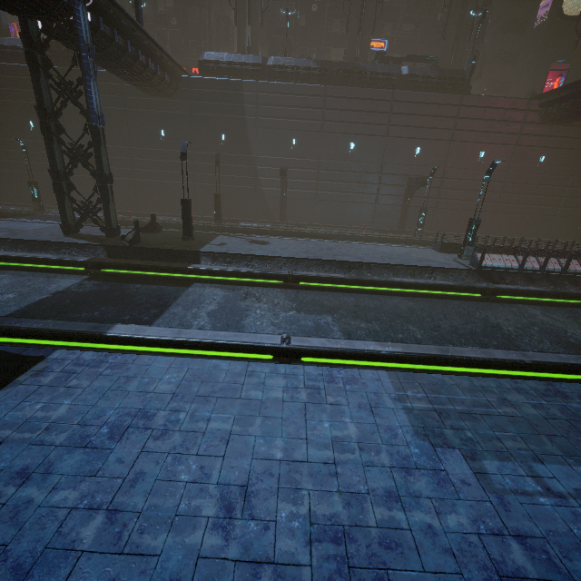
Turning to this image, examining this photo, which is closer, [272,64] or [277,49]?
[272,64]

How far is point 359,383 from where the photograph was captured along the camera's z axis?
617 cm

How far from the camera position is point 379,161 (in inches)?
1090

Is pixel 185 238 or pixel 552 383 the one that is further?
pixel 185 238

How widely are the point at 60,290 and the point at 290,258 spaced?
34.9 ft

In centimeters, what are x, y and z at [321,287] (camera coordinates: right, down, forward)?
(156, -16, 1443)

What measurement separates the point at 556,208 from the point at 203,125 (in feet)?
115

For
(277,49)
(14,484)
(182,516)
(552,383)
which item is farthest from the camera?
(277,49)

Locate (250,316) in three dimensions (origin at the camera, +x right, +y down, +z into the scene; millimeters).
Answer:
(-1569, 1005, 11281)

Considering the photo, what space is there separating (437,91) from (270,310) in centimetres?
2712

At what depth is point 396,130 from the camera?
2656 cm

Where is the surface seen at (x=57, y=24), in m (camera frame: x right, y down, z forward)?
(-11.04, -12.63, 13.77)

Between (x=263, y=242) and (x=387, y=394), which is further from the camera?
(x=263, y=242)

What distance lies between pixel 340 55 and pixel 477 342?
37.5 metres

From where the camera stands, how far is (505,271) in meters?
16.0

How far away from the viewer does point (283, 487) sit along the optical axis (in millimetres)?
3986

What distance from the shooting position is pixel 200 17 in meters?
33.0

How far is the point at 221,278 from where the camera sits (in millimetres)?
14594

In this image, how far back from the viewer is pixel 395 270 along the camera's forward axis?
16000mm

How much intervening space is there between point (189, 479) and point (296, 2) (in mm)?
43362

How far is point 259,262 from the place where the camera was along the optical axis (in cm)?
1595

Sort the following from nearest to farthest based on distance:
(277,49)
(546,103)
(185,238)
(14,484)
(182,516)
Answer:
1. (182,516)
2. (14,484)
3. (185,238)
4. (546,103)
5. (277,49)

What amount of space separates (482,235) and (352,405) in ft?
101
